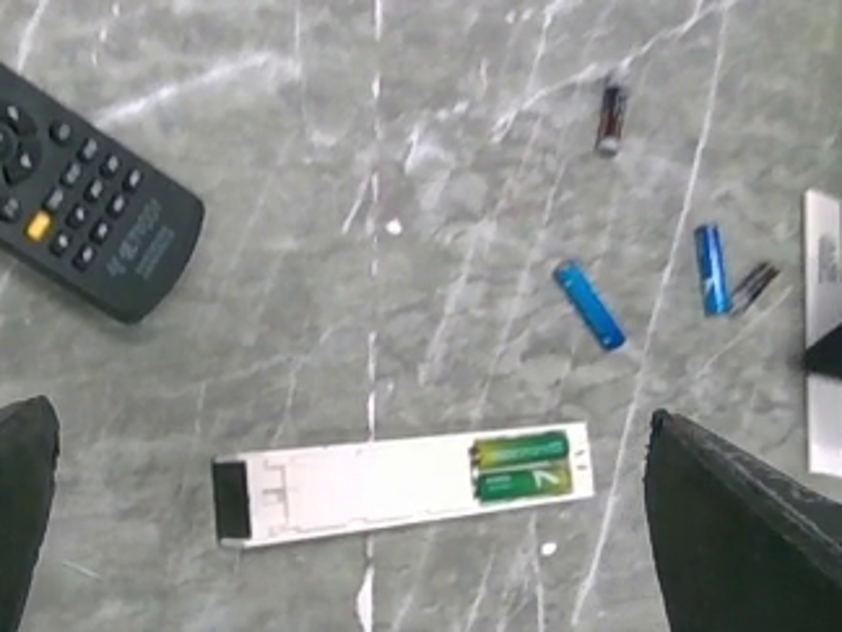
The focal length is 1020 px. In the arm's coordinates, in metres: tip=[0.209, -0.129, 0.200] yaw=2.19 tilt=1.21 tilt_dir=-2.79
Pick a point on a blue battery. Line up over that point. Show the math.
Blue battery: pixel (567, 271)
Spot straight below the gripper: (9, 492)
Offset right in the image ≈ 0.216 m
Offset up in the image ≈ 0.101 m
Image right, in the arm's axes = (cos(yaw), sin(yaw)) = (cos(2.19), sin(2.19)) = (-0.580, 0.814)
Image up, in the arm's axes = (-sin(yaw), cos(yaw)) = (-0.814, -0.580)
Move = offset right × image right + offset up × image up = 0.216 × (-0.580, 0.814) + 0.101 × (-0.814, -0.580) = (-0.207, 0.117) m
Goal = tip + move = (0.209, -0.129) + (-0.207, 0.117) = (0.002, -0.012) m
Length of the move = √((-0.207)² + 0.117²) = 0.238 m
Lined up before moving (within 0.02 m)? 0.238 ≥ 0.02, so no
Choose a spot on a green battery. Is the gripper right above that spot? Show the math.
Green battery: pixel (544, 479)
Spot straight below the gripper: (9, 492)
Offset right in the image ≈ 0.188 m
Offset up in the image ≈ 0.012 m
Image right, in the arm's axes = (cos(yaw), sin(yaw)) = (cos(2.19), sin(2.19)) = (-0.580, 0.814)
Image up, in the arm's axes = (-sin(yaw), cos(yaw)) = (-0.814, -0.580)
Move = offset right × image right + offset up × image up = 0.188 × (-0.580, 0.814) + 0.012 × (-0.814, -0.580) = (-0.119, 0.146) m
Goal = tip + move = (0.209, -0.129) + (-0.119, 0.146) = (0.090, 0.017) m
Length of the move = √((-0.119)² + 0.146²) = 0.188 m
Lined up (within 0.02 m)? 0.188 ≥ 0.02, so no
